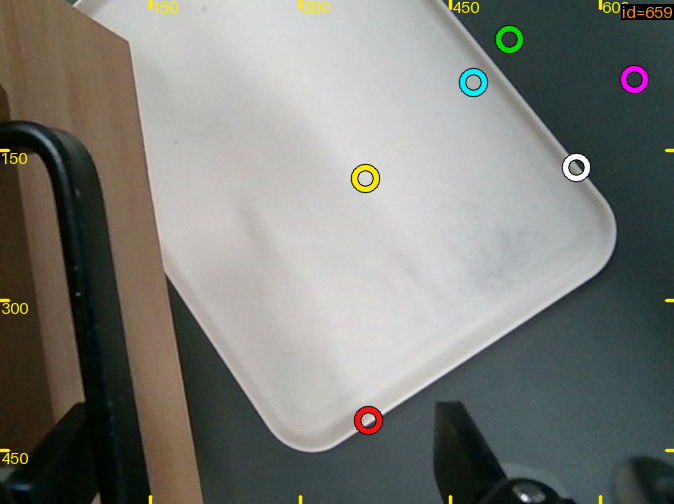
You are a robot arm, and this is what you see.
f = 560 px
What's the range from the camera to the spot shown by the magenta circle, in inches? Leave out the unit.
13.8
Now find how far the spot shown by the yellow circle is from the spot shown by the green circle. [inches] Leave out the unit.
5.1
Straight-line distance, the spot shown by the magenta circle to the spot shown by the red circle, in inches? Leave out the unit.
11.0
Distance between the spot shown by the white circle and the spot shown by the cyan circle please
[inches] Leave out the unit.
3.4
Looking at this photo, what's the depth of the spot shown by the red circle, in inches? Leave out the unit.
15.3
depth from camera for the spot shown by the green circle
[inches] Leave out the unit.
14.2
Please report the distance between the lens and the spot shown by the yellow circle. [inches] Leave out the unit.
15.1
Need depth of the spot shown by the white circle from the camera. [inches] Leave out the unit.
14.0
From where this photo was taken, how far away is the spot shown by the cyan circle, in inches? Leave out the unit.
14.5
